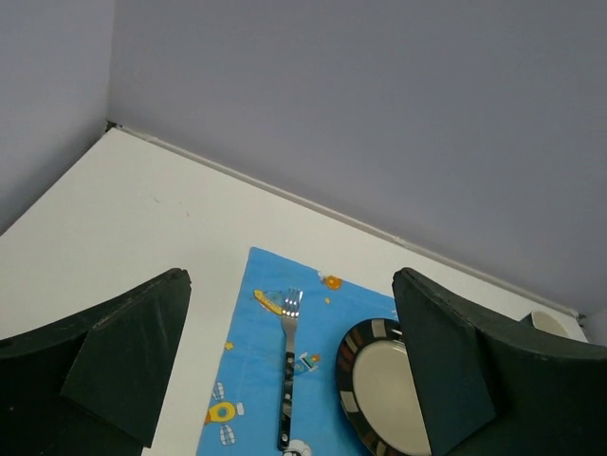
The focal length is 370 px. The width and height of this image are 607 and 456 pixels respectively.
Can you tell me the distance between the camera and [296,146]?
2.219 feet

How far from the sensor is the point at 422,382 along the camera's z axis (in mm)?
116

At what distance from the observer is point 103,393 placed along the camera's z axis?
87 mm

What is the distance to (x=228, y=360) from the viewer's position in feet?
1.47

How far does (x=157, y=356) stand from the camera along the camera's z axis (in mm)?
118

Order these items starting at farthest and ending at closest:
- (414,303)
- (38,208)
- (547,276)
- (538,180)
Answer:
(547,276), (538,180), (38,208), (414,303)

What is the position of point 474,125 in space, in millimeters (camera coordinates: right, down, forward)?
(283, -180, 618)

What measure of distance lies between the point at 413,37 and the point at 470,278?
51.1 centimetres

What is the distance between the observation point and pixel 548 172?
26.19 inches

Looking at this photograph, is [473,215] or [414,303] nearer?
[414,303]

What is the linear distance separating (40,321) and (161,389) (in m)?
0.36

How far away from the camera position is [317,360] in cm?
50.1

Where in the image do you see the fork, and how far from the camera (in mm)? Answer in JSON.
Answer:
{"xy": [286, 381], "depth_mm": 453}

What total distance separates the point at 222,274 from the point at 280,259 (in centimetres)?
10.4

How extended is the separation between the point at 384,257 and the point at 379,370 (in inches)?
9.90

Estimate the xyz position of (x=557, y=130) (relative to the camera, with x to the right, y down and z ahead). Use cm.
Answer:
(41.8, -17.1, 61.1)

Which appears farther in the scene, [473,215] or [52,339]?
[473,215]

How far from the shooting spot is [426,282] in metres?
0.12
